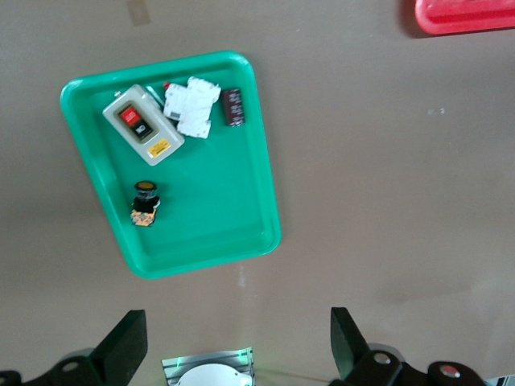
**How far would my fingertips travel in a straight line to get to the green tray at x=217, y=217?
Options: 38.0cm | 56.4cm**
38.0cm

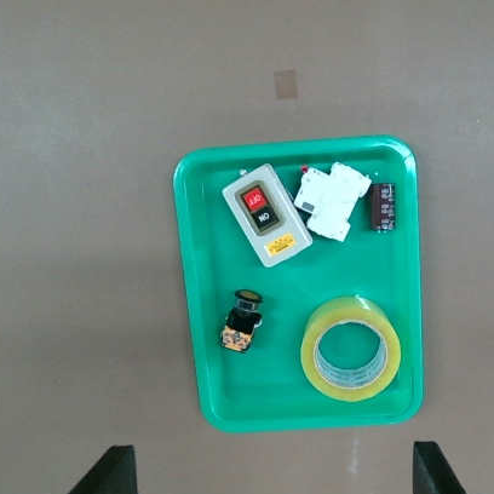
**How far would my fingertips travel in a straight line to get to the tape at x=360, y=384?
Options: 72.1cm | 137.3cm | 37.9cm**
37.9cm

